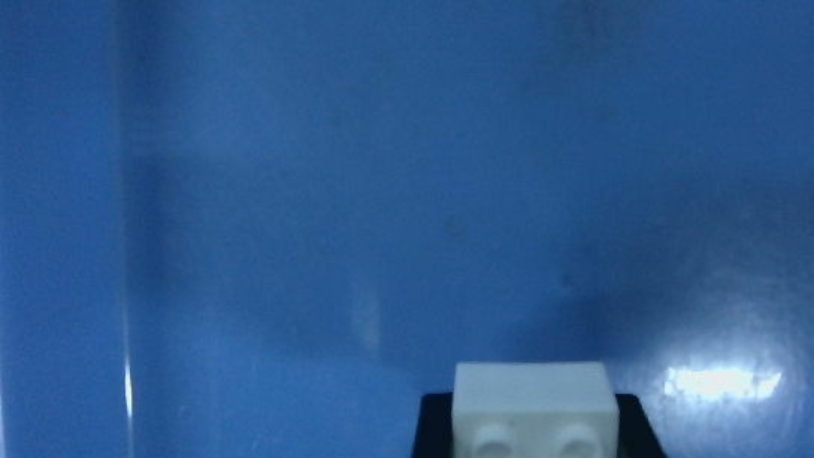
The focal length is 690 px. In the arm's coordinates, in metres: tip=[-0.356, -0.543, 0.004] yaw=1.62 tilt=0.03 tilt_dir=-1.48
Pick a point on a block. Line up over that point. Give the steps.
Block: pixel (532, 424)
Spot straight below the gripper: (535, 429)
Error right in the image ≈ -0.002 m
Error up in the image ≈ 0.014 m
Image right, in the arm's axes = (cos(yaw), sin(yaw)) = (cos(1.62), sin(1.62)) = (-0.049, 0.999)
Image up, in the arm's axes = (-sin(yaw), cos(yaw)) = (-0.999, -0.049)
Move = error right × image right + error up × image up = -0.002 × (-0.049, 0.999) + 0.014 × (-0.999, -0.049) = (-0.014, -0.003) m
Goal = tip + move = (-0.356, -0.543) + (-0.014, -0.003) = (-0.370, -0.546) m
Distance to move = √((-0.014)² + (-0.003)²) = 0.014 m
Already lined up (within 0.02 m)? 0.014 < 0.02, so yes
